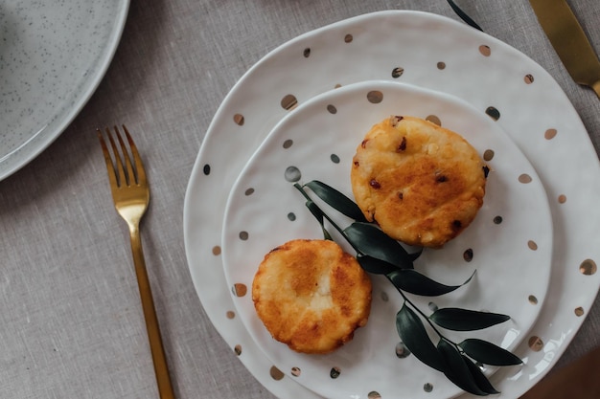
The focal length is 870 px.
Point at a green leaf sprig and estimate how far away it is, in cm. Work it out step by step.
Pixel: (416, 283)
Endpoints: (311, 182), (498, 392)
Size in the image = sqrt((498 - 311)^2 + (392 - 182)^2) = 281 px
Real size: about 16.3 cm
Depth = focal length * real size / size in the image = 870 * 16.3 / 281 = 50.5 cm
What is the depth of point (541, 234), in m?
0.510
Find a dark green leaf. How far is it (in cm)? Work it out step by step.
Pixel: (420, 283)
Endpoints: (387, 277), (467, 282)
Size in the image = sqrt((467 - 387)^2 + (282 - 277)^2) = 80 px
Real size: about 4.6 cm
Depth = focal length * real size / size in the image = 870 * 4.6 / 80 = 50.0 cm
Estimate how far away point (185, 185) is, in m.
0.550
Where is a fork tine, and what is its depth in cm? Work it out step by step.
Pixel: (136, 158)
Endpoints: (124, 124), (144, 184)
Size in the image = sqrt((144 - 124)^2 + (184 - 124)^2) = 63 px
Real size: about 4.0 cm
Depth = focal length * real size / size in the image = 870 * 4.0 / 63 = 55.2 cm
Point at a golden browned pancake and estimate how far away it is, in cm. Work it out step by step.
Pixel: (418, 181)
Endpoints: (359, 144), (474, 216)
Size in the image = sqrt((474 - 359)^2 + (216 - 144)^2) = 136 px
Real size: about 7.8 cm
Depth = focal length * real size / size in the image = 870 * 7.8 / 136 = 49.9 cm
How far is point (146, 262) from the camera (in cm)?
55.4
